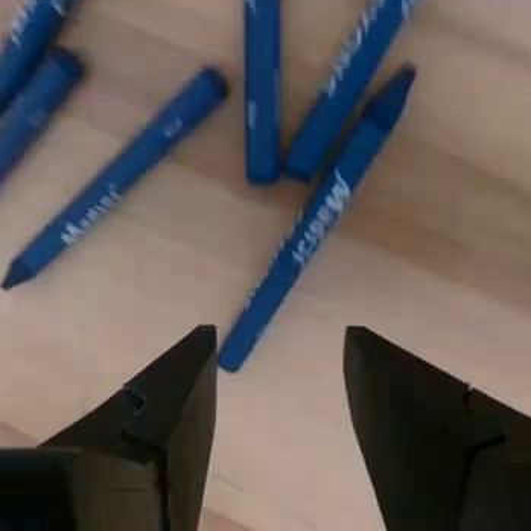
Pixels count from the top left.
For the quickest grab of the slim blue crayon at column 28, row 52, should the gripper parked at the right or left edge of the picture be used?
Left.
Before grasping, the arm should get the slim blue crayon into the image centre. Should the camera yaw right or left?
Left.
